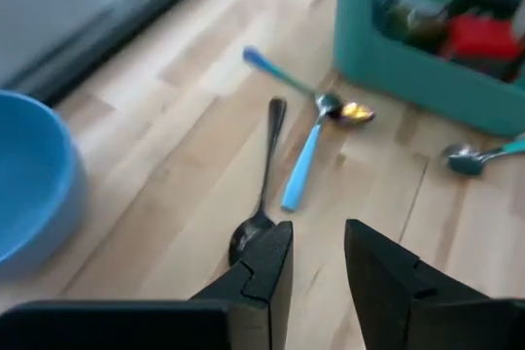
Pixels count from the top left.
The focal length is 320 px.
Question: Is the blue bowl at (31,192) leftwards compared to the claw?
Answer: Yes

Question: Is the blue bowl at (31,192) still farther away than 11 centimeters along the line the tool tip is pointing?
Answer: Yes

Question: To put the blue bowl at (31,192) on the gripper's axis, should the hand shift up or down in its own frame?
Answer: Down

